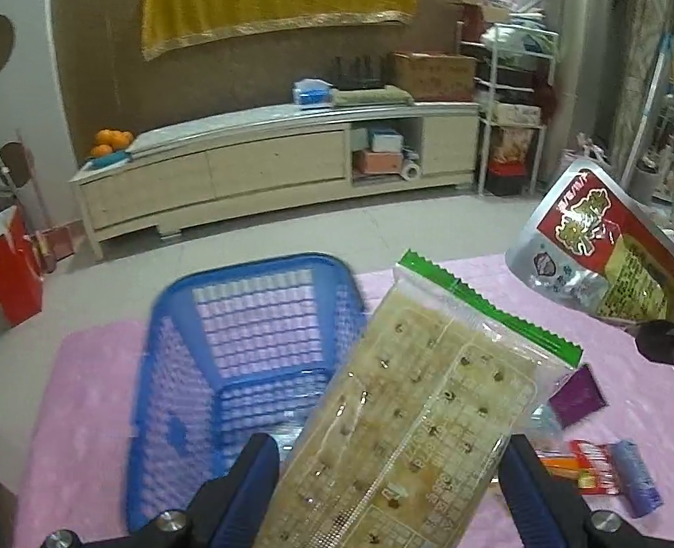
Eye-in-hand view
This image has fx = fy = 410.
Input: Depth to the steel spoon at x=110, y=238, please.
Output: No steel spoon in view, so I can't say.
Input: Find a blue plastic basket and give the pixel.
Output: x=239, y=363
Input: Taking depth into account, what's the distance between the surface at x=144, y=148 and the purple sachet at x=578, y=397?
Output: 156.2 cm
